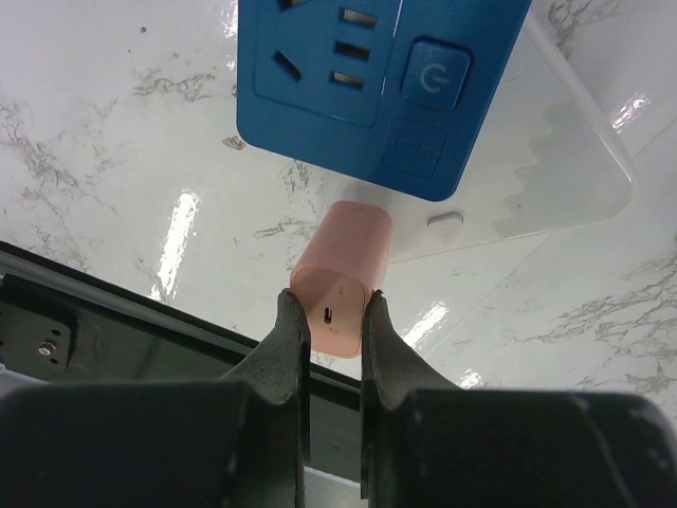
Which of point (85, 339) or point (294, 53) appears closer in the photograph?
point (294, 53)

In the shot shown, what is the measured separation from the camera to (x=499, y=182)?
0.486ft

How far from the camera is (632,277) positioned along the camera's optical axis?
0.232 metres

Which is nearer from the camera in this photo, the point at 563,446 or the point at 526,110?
the point at 563,446

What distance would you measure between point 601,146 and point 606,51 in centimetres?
5.9

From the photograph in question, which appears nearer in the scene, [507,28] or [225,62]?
[507,28]

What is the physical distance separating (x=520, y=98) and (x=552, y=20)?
0.055 metres

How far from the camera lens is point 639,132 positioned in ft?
0.595

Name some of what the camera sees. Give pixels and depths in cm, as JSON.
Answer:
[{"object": "blue plastic socket cube", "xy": [381, 84], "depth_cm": 9.0}, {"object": "small pink plastic block", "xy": [342, 265], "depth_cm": 13.3}]

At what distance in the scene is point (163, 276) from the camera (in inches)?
10.53

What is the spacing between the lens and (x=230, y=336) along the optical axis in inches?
11.81

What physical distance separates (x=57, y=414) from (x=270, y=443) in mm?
40

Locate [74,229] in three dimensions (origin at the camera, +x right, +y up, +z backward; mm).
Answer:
(-163, 16, -249)

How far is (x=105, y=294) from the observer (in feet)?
0.935

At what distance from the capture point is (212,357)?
0.314m

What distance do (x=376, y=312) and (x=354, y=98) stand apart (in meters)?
0.062

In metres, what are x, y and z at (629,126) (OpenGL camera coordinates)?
(0.125, 0.057, -0.180)

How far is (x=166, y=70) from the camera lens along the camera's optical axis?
0.184m
